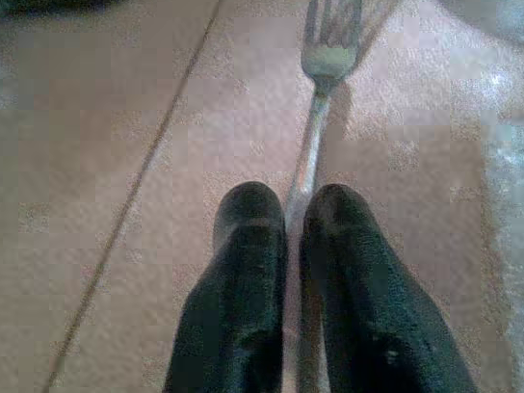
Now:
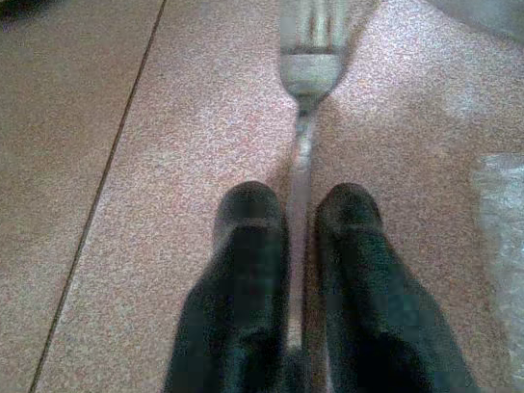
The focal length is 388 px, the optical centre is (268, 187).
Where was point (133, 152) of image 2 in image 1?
[181, 113]
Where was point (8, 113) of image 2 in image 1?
[80, 79]
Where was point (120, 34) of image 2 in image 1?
[180, 25]
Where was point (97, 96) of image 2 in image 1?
[155, 71]
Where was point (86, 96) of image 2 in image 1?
[146, 70]
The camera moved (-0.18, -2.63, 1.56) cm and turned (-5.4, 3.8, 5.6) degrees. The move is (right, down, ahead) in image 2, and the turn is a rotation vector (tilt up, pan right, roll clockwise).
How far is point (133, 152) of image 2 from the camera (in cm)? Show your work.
Same point in image 1: (181, 113)
Lens distortion: small
Without the rotation = (181, 113) rotated by (5.4, -3.8, -5.6) degrees = (142, 83)
Disparity in y = 83 − 152 = -69 px
Pixels from centre = 83 − 187 = -104 px
Depth = (focal length × move down − pixels from centre × move ahead) / disparity = (388 × (-2.63) − (-104) × 1.56) / (-69) = (-1020.44 − (-162.24)) / (-69) = -858.2 / (-69) = 12.4 cm
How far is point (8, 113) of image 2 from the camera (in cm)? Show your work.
Same point in image 1: (80, 79)
Lens distortion: small
Without the rotation = (80, 79) rotated by (5.4, -3.8, -5.6) degrees = (29, 55)
Disparity in y = 55 − 113 = -58 px
Pixels from centre = 55 − 187 = -132 px
Depth = (focal length × move down − pixels from centre × move ahead) / disparity = (388 × (-2.63) − (-132) × 1.56) / (-58) = (-1020.44 − (-205.92)) / (-58) = -814.52 / (-58) = 14.0 cm
